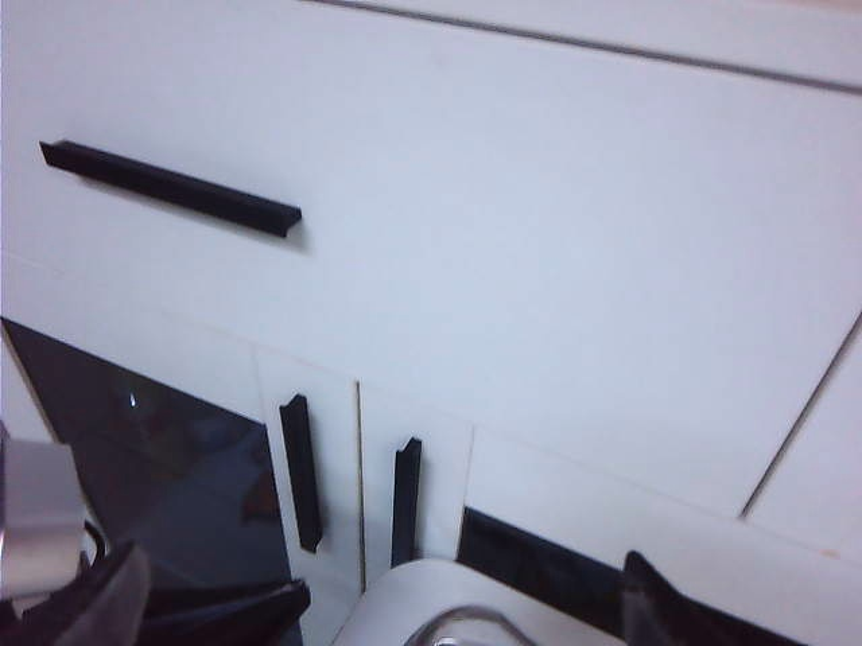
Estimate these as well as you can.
(1) gripper has to go right for the black drawer handle @ (x=237, y=207)? Answer yes or no.
Solution: no
(2) Robot, how far forward along the tool axis is the black drawer handle @ (x=237, y=207) from your fingertips? Use a full sentence.
Solution: Only counting the approach direction, the black drawer handle @ (x=237, y=207) is forward of the fingertip plane by 200 millimetres.
